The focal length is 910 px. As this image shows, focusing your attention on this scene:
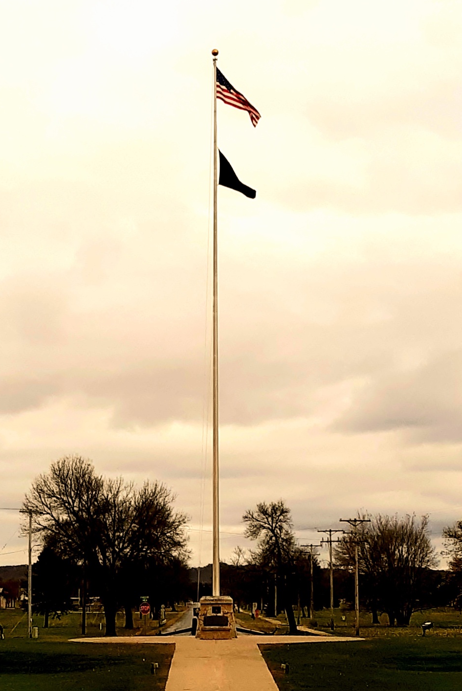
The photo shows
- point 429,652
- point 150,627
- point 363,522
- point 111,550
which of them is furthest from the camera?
point 150,627

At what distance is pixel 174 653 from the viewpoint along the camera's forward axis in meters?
24.9

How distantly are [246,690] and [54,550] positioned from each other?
32.8m

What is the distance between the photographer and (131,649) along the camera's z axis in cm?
2831

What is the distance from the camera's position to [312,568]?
3075 inches

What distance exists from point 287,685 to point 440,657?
839cm

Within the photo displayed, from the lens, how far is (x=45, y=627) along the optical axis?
244 feet

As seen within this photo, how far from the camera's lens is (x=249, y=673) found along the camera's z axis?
2046 centimetres

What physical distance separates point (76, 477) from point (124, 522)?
365 centimetres

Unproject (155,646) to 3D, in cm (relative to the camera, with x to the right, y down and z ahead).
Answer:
(-235, 932, 2830)

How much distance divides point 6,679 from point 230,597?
9.78 metres

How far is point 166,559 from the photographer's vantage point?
51.0 meters

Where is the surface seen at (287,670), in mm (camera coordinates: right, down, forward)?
(1302, 7517, 21179)

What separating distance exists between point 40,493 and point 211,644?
24.9m

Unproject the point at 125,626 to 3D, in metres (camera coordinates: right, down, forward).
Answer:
(-7.61, 20.32, 66.22)

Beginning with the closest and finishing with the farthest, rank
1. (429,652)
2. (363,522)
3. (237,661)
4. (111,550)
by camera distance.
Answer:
1. (237,661)
2. (429,652)
3. (111,550)
4. (363,522)

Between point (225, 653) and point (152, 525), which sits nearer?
point (225, 653)

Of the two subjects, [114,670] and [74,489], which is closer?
[114,670]

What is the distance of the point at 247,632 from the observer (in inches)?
2150

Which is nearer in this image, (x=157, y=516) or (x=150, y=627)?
(x=157, y=516)

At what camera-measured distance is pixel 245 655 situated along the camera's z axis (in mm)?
23693

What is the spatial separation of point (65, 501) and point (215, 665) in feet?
95.4

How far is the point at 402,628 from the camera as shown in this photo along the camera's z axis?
58.6 metres
